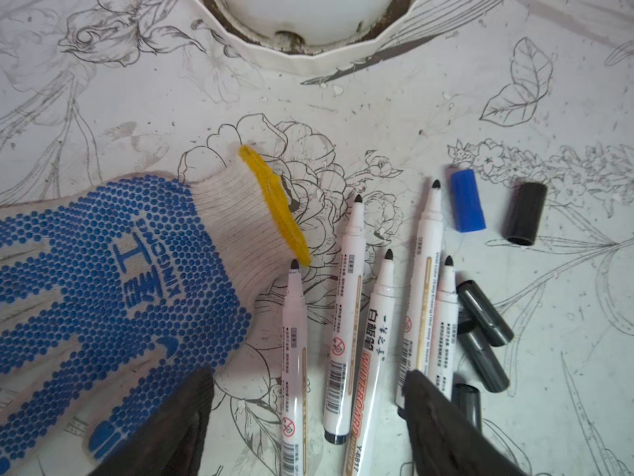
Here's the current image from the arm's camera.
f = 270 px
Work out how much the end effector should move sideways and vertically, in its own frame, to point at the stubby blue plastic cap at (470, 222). Right 9.8 centimetres and up 2.3 centimetres
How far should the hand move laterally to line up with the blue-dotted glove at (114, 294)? Left 10.6 centimetres
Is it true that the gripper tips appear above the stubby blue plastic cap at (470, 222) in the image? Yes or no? No
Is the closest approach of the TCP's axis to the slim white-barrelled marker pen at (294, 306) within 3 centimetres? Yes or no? Yes
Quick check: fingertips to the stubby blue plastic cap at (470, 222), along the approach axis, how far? 7.9 centimetres
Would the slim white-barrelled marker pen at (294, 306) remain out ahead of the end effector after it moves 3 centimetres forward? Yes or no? Yes
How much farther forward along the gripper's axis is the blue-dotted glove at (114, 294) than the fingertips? 5.9 centimetres
